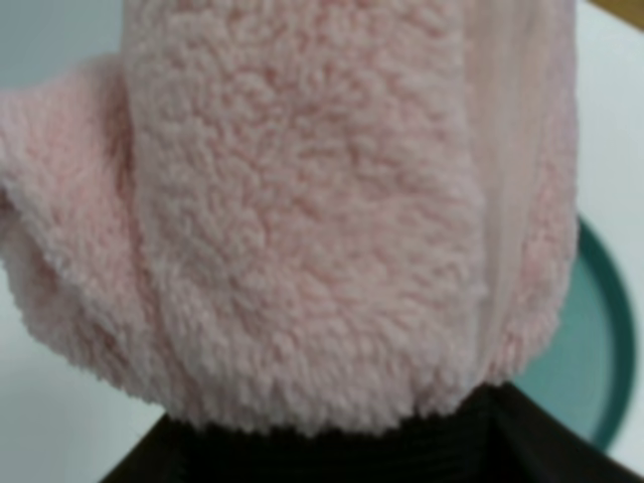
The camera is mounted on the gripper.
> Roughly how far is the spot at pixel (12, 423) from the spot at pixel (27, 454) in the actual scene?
1.8 centimetres
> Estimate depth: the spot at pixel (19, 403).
30.9 centimetres
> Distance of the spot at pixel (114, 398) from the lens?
31.3 centimetres
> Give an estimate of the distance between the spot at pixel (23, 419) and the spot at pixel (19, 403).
0.9 centimetres
